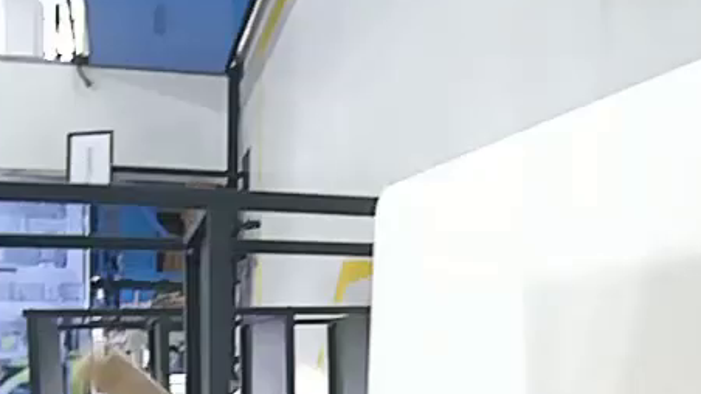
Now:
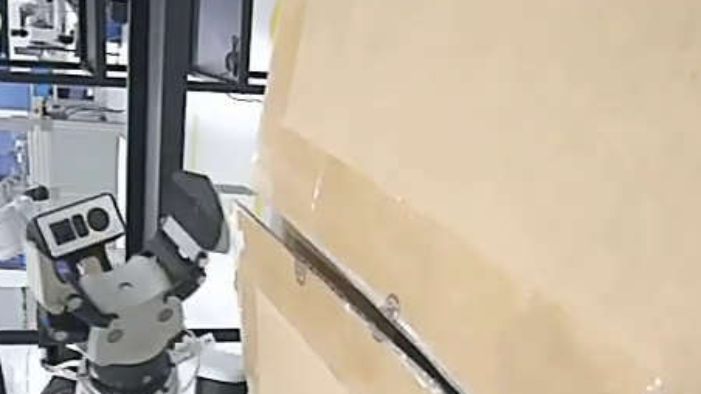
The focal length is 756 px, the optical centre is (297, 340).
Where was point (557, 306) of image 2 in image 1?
out of view
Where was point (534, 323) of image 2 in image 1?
out of view
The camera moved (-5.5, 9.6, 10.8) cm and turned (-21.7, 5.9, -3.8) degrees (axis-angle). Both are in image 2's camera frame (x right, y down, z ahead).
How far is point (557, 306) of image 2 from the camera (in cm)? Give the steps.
In image 1: out of view, so can't triangulate
Estimated depth ~ 13.0 cm
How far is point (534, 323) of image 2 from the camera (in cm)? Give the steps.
In image 1: out of view, so can't triangulate
Estimated depth ~ 13.6 cm
